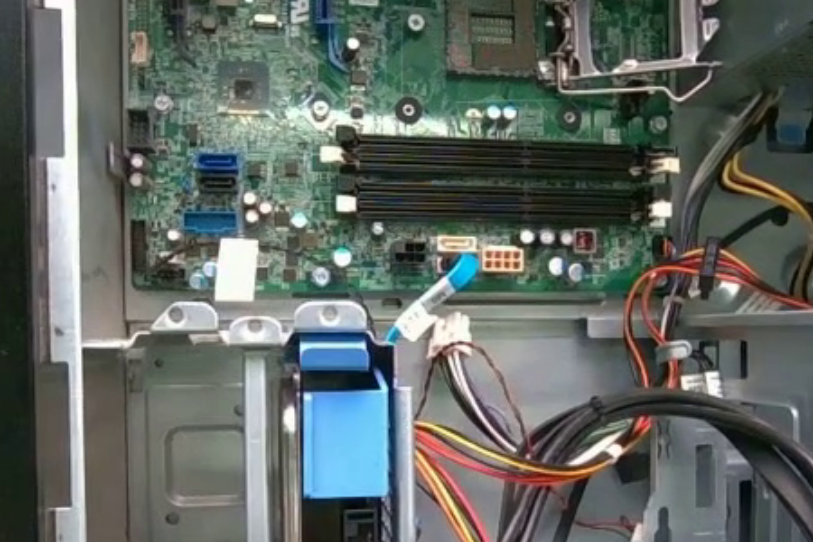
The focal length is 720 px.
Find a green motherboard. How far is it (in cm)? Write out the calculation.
Position in the image: (297, 33)
Endpoints: (129, 102), (667, 102)
Span in the image = 667 - 129 = 538 px
Actual span ≈ 24.4 cm
Distance = focal length * actual span / span in the image = 720 * 24.4 / 538 = 32.7 cm
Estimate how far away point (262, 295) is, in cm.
31.2
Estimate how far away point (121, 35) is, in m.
0.300
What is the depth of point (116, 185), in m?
0.294
